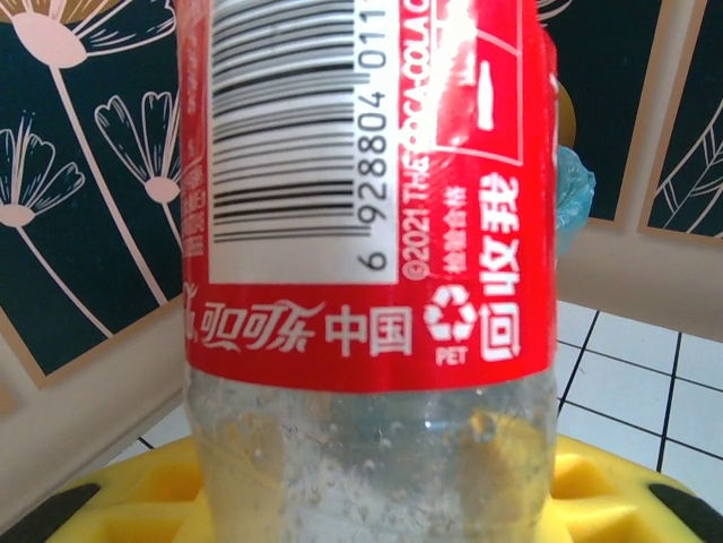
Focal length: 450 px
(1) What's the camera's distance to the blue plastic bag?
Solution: 32.8 centimeters
